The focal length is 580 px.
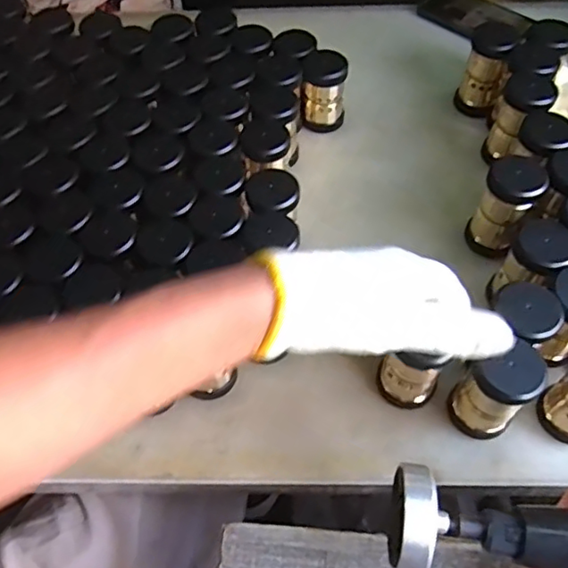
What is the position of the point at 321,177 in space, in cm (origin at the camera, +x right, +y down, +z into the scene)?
(3.7, -10.8, 58.5)

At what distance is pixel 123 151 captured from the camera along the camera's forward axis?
51.5cm

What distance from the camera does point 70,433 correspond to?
301 millimetres

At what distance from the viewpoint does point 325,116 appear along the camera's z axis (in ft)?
1.994

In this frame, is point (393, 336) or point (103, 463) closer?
point (393, 336)

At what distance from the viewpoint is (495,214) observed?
496mm

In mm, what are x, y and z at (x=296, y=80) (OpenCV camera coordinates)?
(13, -199, 564)

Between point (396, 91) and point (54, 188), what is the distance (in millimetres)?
383

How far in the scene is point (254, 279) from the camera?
31.7cm

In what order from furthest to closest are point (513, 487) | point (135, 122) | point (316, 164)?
point (316, 164), point (135, 122), point (513, 487)

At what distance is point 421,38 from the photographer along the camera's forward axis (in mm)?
693

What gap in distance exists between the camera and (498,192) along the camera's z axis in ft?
1.562

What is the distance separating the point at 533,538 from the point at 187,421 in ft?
0.822

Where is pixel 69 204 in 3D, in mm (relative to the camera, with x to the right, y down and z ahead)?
(-179, -66, 478)

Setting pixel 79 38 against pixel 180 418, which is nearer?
pixel 180 418

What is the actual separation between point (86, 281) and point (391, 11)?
1.740 feet

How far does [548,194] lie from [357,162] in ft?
0.612

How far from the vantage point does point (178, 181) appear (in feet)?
1.623

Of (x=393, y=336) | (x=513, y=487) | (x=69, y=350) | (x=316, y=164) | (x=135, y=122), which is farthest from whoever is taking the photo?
(x=316, y=164)

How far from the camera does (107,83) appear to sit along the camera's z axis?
1.857ft

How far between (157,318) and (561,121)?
0.399 metres

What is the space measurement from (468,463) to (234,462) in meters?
0.174

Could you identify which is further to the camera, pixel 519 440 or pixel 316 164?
pixel 316 164
